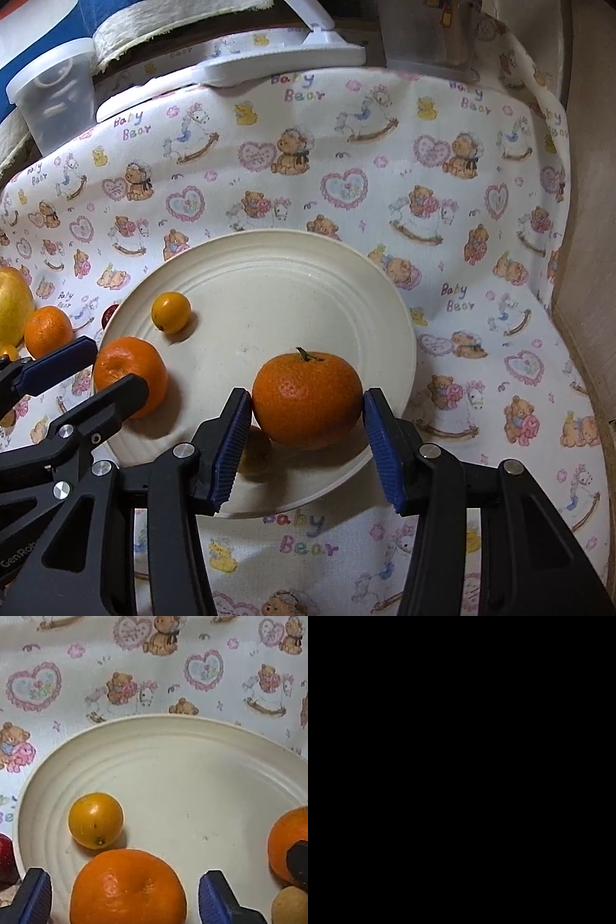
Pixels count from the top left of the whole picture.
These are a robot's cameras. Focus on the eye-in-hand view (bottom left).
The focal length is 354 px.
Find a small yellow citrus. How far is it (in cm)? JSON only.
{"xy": [96, 820], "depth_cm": 16.8}
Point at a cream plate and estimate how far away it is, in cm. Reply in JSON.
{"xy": [181, 759], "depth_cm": 23.6}
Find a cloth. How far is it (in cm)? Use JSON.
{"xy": [66, 661], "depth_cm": 21.5}
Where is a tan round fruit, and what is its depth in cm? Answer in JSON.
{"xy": [294, 911], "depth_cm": 13.5}
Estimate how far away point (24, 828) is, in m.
0.163
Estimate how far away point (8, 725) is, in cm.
22.2
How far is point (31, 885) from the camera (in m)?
0.101
